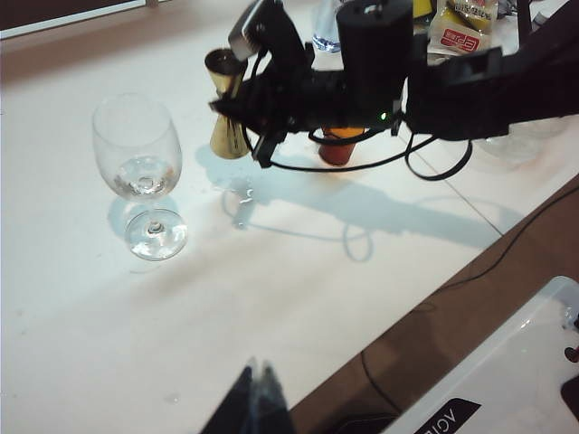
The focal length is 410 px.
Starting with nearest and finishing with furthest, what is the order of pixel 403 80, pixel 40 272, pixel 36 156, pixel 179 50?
pixel 403 80, pixel 40 272, pixel 36 156, pixel 179 50

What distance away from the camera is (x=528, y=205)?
65.9 cm

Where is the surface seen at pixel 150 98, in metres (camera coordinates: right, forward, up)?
(-0.228, 0.643, 0.187)

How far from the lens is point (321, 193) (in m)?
0.602

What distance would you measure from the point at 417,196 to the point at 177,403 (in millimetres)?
432

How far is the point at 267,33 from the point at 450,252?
1.288ft

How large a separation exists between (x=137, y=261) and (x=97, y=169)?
0.153 m

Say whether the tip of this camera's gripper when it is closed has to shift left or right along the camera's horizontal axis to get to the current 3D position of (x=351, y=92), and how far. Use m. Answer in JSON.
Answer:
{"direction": "right", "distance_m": 0.059}

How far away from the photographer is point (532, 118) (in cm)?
34.0

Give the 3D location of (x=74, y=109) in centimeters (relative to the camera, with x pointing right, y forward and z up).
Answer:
(-32.6, 60.6, 15.9)

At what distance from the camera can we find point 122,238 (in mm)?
513

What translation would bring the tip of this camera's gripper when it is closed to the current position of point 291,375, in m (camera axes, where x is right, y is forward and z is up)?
(0.003, 0.365, -0.138)

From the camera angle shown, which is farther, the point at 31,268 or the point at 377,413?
the point at 377,413

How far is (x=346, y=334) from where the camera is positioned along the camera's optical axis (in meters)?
0.496

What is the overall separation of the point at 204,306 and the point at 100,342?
0.113m

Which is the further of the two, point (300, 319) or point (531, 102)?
point (300, 319)

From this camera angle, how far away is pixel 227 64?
415mm

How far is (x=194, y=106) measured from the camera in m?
0.649

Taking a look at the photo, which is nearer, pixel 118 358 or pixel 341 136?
pixel 118 358

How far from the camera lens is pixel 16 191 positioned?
1.711 ft

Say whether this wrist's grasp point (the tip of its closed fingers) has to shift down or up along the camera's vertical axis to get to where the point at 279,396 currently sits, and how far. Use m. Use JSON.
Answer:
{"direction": "down", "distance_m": 0.153}

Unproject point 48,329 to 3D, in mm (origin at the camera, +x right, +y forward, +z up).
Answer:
(-267, 443, -120)

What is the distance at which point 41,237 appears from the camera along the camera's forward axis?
49.5cm

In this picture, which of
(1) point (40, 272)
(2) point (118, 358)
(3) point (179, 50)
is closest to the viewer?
(2) point (118, 358)

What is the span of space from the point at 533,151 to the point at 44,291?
2.457 feet

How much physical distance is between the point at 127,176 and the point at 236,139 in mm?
135

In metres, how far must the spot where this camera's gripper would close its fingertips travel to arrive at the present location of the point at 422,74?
0.327
